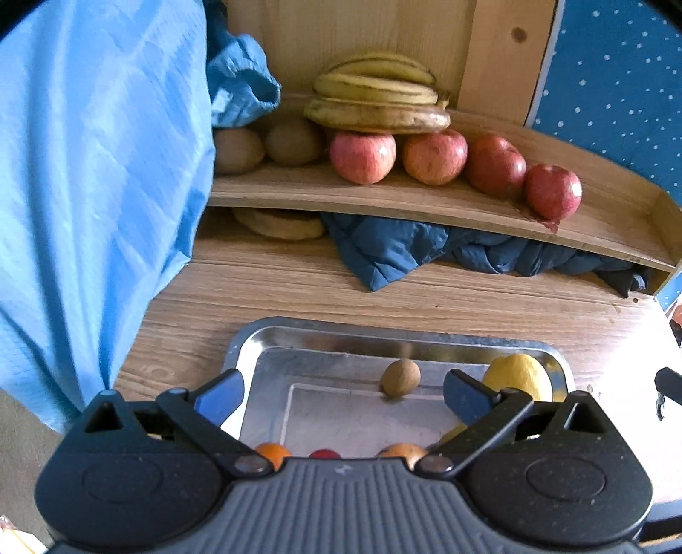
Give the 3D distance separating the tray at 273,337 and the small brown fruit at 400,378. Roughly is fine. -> It comes to 11 centimeters.
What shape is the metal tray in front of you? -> Rectangular with rounded corners
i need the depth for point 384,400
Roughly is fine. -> Looks like 23 centimeters.
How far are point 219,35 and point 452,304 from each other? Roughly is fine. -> Roughly 35 centimeters.
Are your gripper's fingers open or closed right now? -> My gripper's fingers are open.
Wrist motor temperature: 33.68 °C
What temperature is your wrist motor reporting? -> My wrist motor is reporting 33.68 °C.
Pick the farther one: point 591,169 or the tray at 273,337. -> Point 591,169 is deeper.
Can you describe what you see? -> My open gripper is over a metal tray holding several fruits, with more fruit on a curved wooden shelf behind it and blue fabric hanging at the left.
